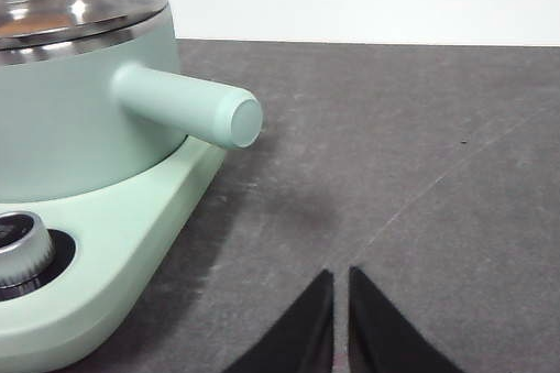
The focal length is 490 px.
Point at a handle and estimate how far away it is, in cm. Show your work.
Position in the image: (221, 113)
Endpoints: (181, 129), (193, 78)
Size in pixels = sqrt((193 - 181)**2 + (129 - 78)**2) = 52 px
Physical size ~ 2.7 cm
Depth = focal length * physical size / size in pixels = 490 * 2.7 / 52 = 25.4 cm
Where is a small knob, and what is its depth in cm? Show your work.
Position in the image: (15, 248)
Endpoints: (15, 212), (15, 284)
Size in pixels = 284 - 212 = 72 px
Physical size ~ 3.5 cm
Depth = focal length * physical size / size in pixels = 490 * 3.5 / 72 = 23.8 cm
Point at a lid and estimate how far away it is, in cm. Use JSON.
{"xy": [35, 3], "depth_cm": 26.4}
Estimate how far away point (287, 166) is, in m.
0.428
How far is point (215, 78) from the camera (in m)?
0.607
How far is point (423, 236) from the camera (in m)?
0.345
